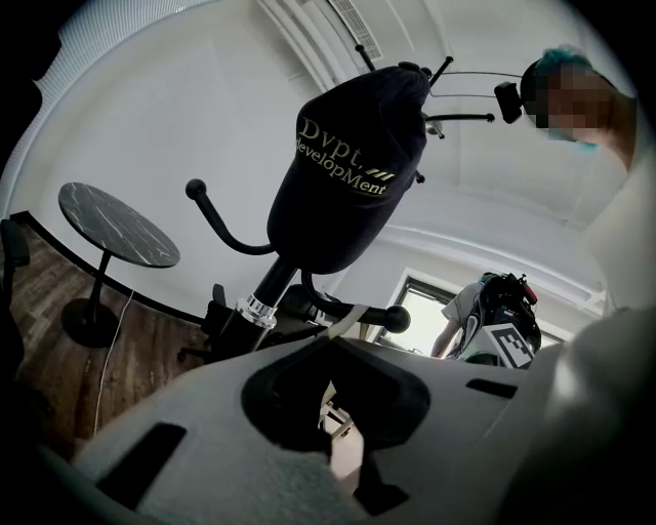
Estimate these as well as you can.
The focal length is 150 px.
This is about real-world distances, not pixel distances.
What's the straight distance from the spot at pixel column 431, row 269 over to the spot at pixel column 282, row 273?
~197 cm
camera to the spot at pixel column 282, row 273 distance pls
~17 cm
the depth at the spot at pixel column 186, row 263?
~104 cm
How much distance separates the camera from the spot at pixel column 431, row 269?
~166 cm
